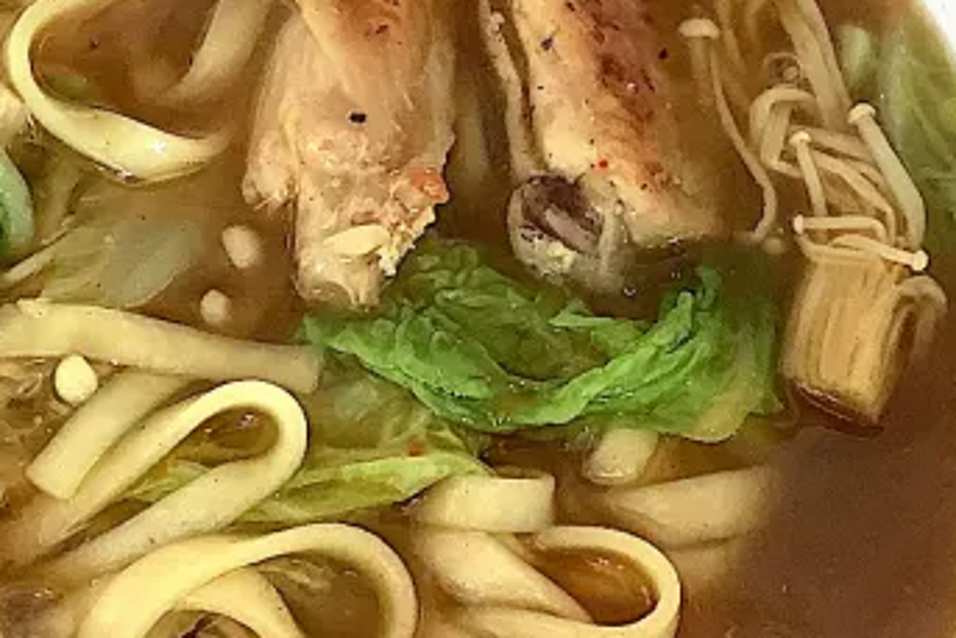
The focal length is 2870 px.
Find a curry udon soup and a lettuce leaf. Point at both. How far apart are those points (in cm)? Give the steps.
Curry udon soup: pixel (235, 385), depth ≈ 30.4 cm
Lettuce leaf: pixel (561, 349), depth ≈ 30.9 cm
Difference in the image plane ≈ 3.5 cm
Depth difference = 30.9 - 30.4 = 0.5 cm
Total distance = sqrt(difference in the image plane^2 + depth difference^2) = sqrt(3.5^2 + 0.5^2) = 3.5 cm
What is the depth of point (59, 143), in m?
0.320
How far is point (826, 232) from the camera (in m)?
0.322
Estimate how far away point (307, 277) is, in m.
0.314
